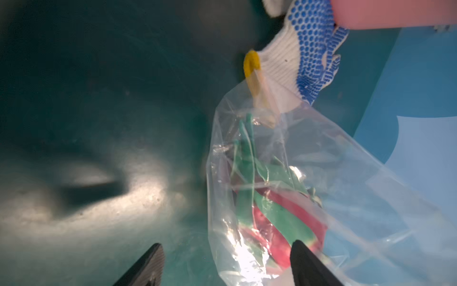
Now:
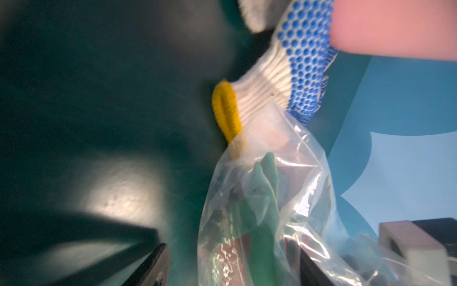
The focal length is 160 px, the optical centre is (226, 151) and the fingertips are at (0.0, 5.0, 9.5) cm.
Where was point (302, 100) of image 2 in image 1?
[309, 65]
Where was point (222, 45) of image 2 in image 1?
[251, 27]
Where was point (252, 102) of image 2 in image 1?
[272, 66]
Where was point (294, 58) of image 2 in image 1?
[301, 32]
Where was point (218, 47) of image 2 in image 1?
[248, 29]
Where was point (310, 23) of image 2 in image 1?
[310, 6]
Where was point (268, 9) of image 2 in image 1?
[282, 0]
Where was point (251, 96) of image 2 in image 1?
[270, 61]
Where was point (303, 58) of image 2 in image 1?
[307, 31]
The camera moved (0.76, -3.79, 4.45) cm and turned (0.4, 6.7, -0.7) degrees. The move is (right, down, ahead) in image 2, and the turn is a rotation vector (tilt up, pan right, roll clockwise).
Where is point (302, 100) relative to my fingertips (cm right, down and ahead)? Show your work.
Match in image 1: (309, 65)
Lens distortion: small, but non-square pixels can throw off triangulation
Depth by eye ≈ 10.5 cm
Right of the camera ≈ 5.0 cm
Down from the camera ≈ -3.1 cm
From the fingertips = (right, down, depth) - fingertips = (5.0, -3.1, 10.5) - (0.0, 5.0, 9.5) = (5.0, -8.1, 1.0) cm
Between the fingers? no
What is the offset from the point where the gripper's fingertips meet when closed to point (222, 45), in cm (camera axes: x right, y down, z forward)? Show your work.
Match in image 1: (251, 27)
Lens distortion: small, but non-square pixels can throw off triangulation
Depth by eye ≈ 7.9 cm
Right of the camera ≈ -0.2 cm
Down from the camera ≈ -4.9 cm
From the fingertips = (right, down, depth) - fingertips = (-0.2, -4.9, 7.9) - (0.0, 5.0, 9.5) = (-0.2, -9.9, -1.6) cm
Between the fingers? no
